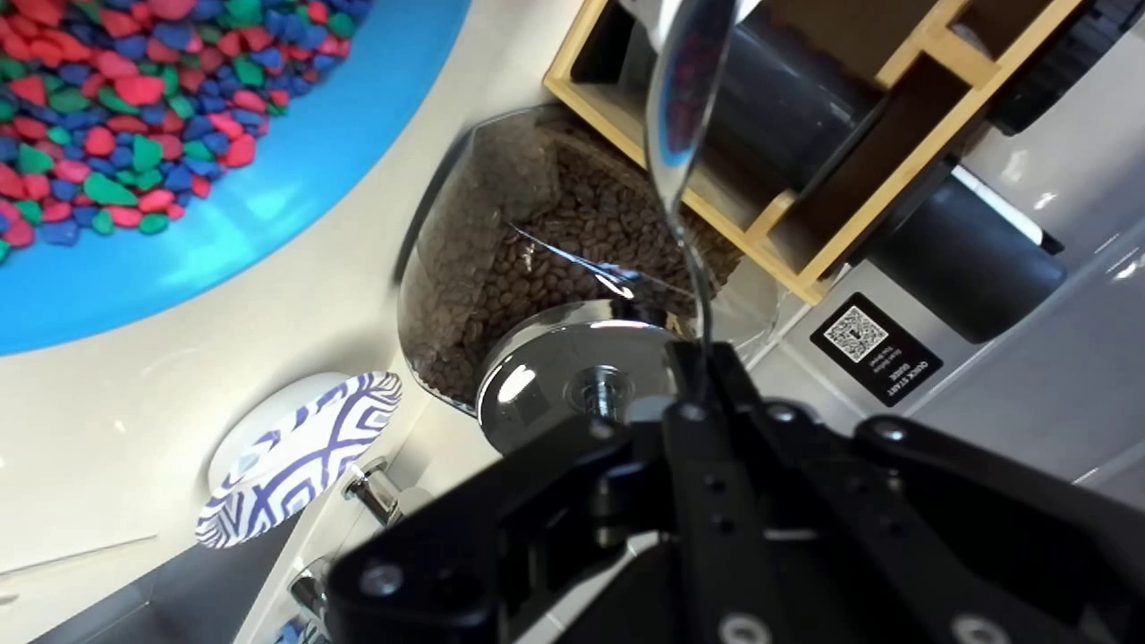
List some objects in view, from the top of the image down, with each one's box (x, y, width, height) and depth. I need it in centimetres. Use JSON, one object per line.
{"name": "wooden organizer box", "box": [545, 0, 536, 304], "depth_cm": 30.3}
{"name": "blue tray", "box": [0, 0, 469, 354], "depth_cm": 19.1}
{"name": "coffee bean hopper", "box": [399, 106, 380, 347], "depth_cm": 31.9}
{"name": "patterned white bowl", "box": [195, 372, 206, 176], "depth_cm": 47.2}

